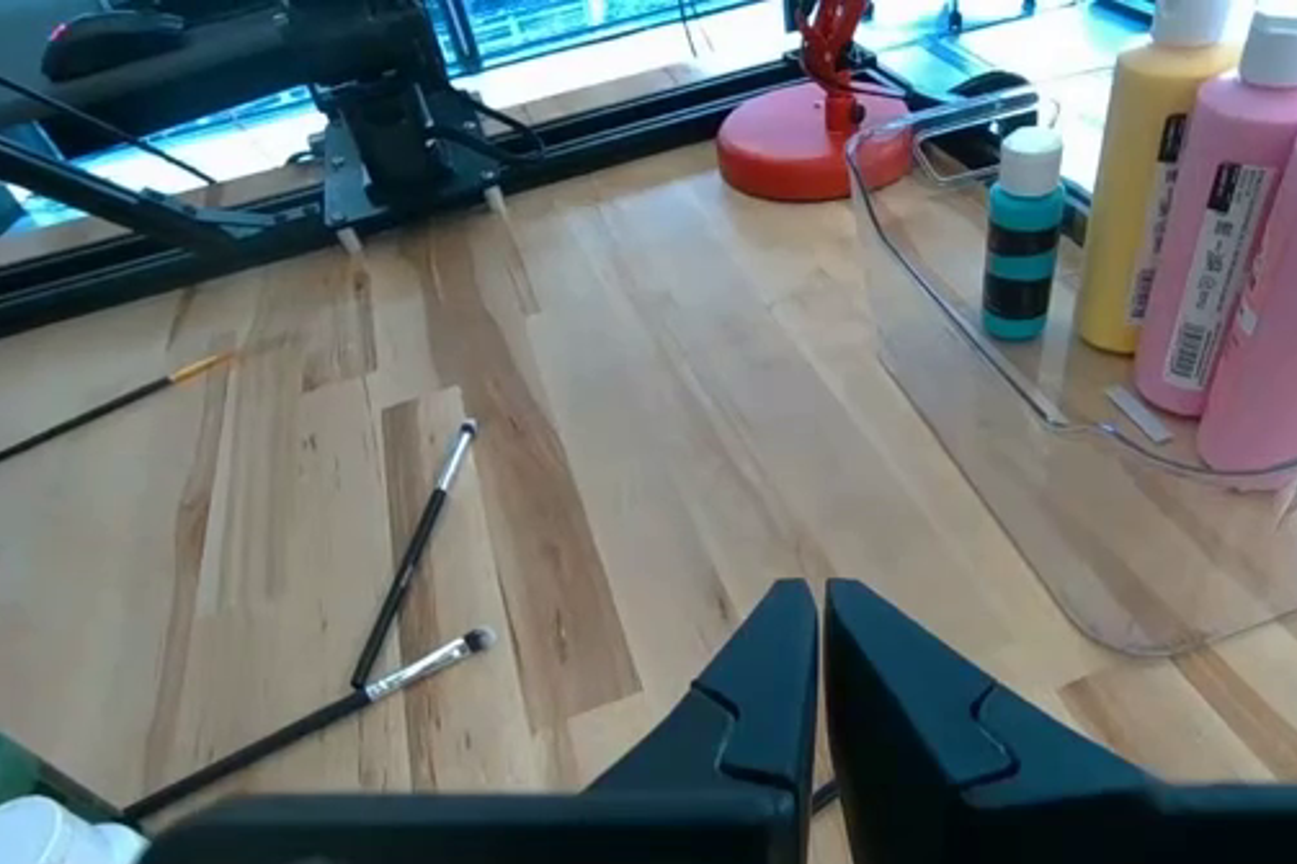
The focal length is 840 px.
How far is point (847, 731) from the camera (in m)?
0.086
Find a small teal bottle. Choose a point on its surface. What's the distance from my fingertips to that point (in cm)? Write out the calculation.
Where the fingertips would meet: at (828, 607), depth ≈ 10.9 cm
Small teal bottle: at (1024, 233), depth ≈ 38.8 cm
Forward = object depth − fingertip depth = 38.8 − 10.9 = 27.9 cm
Right of the fingertips ≈ 11.8 cm
Down from the fingertips ≈ -12.6 cm
Distance = √(forward² + right² + down²) = √(27.9² + 11.8² + (-12.6)²) = 32.8 cm
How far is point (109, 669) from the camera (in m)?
0.350
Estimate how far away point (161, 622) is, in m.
0.366
